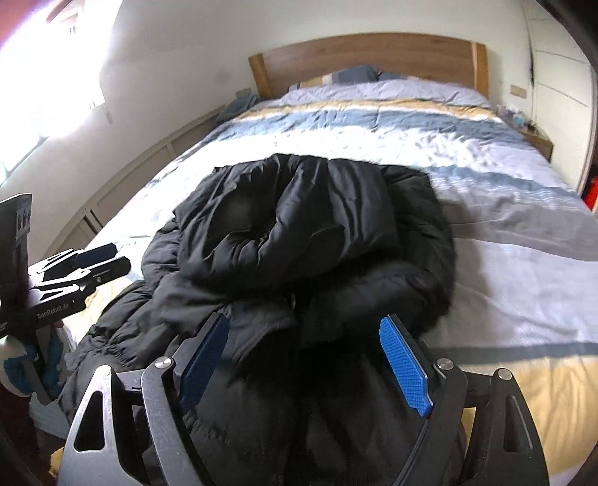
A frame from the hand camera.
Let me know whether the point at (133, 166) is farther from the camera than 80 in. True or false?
False

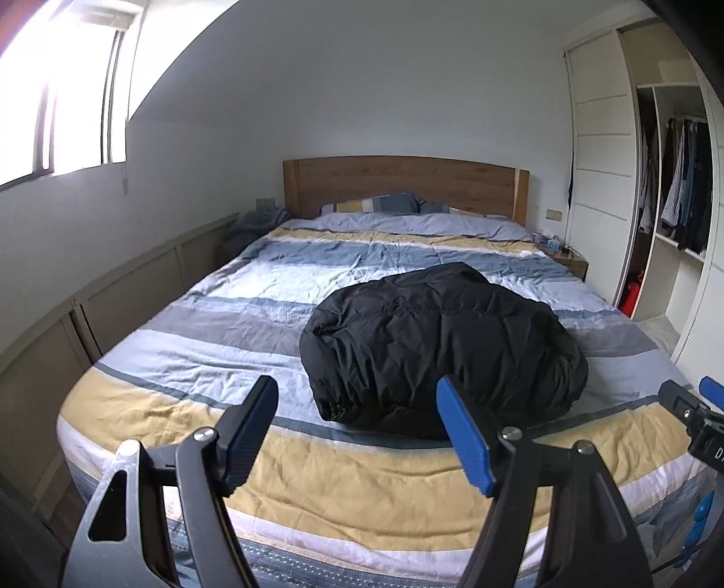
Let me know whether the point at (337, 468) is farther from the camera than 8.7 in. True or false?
True

